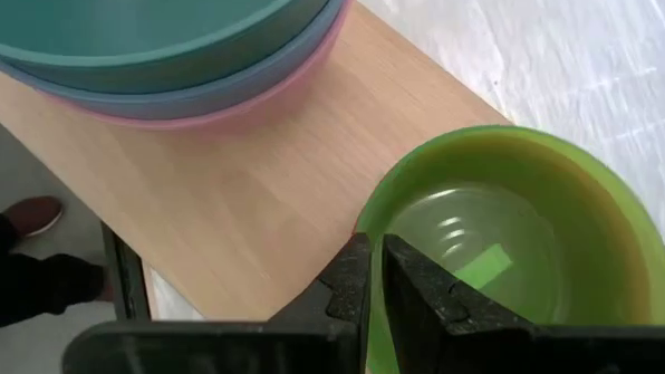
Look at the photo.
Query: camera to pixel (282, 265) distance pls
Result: Estimated at 7.7 inches.
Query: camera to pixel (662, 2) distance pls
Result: Estimated at 11.2 inches.
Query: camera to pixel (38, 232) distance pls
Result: Estimated at 40.7 inches.
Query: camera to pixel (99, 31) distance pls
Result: Estimated at 6.4 inches.
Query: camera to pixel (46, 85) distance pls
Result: Estimated at 4.6 inches.
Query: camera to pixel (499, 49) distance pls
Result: Estimated at 10.8 inches.
